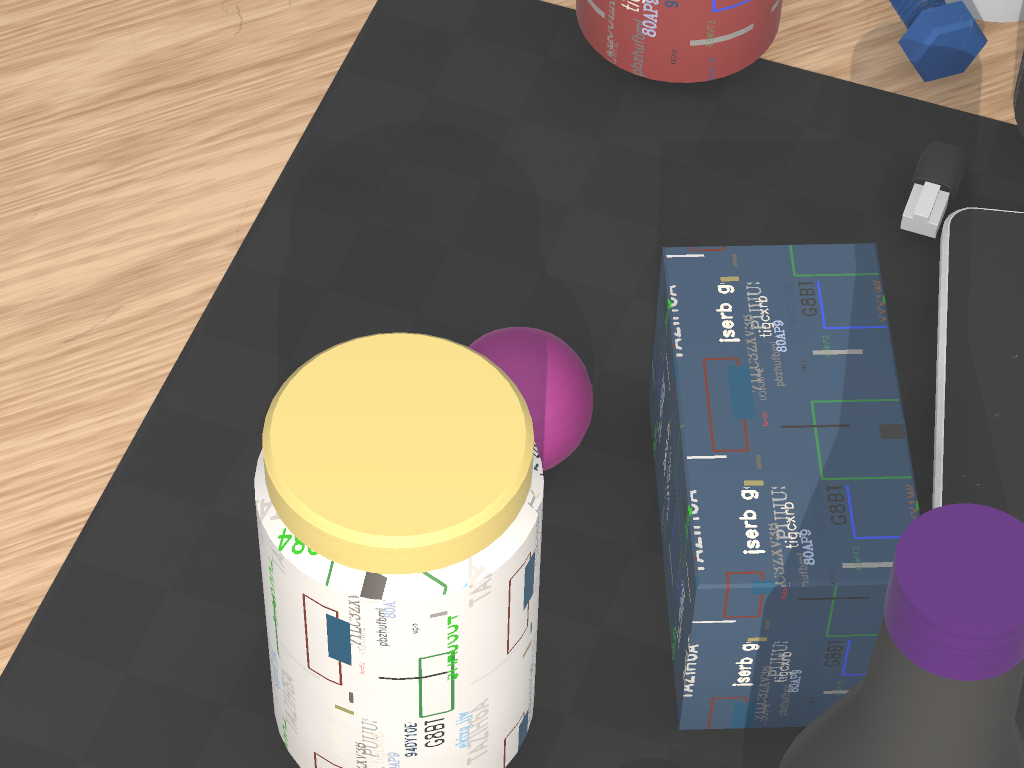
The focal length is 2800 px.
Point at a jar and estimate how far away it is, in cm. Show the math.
Location: (400, 556)
Edges: (260, 550), (540, 550)
Span in pixels = 540 - 260 = 280 px
Actual span: about 7.0 cm
Depth = focal length * actual span / span in pixels = 2800 * 7.0 / 280 = 70.0 cm
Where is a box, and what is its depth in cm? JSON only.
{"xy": [775, 475], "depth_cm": 74.9}
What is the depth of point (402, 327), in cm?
87.1
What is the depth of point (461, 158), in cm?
91.6
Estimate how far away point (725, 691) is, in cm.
76.7
